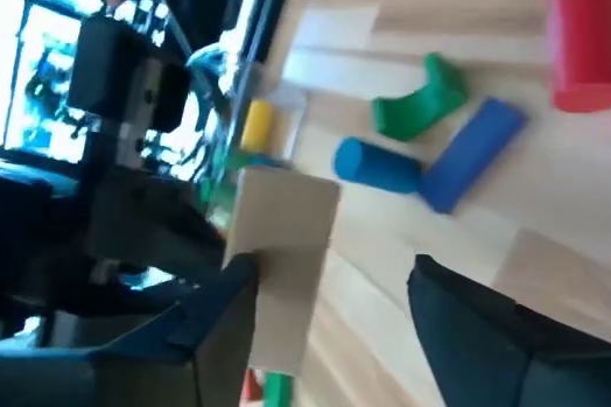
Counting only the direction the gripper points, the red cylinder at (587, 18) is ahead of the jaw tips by 9.8 cm.
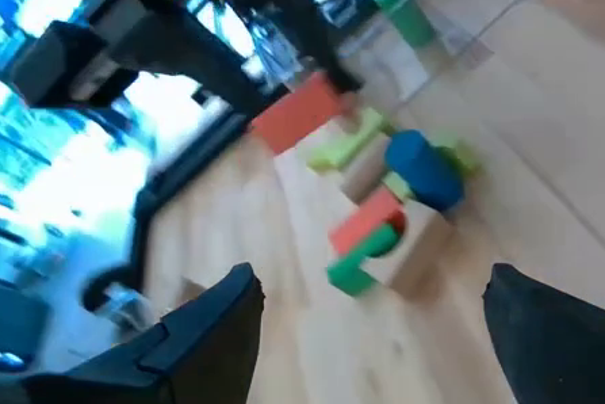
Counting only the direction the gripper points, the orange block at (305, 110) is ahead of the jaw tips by 5.6 cm.
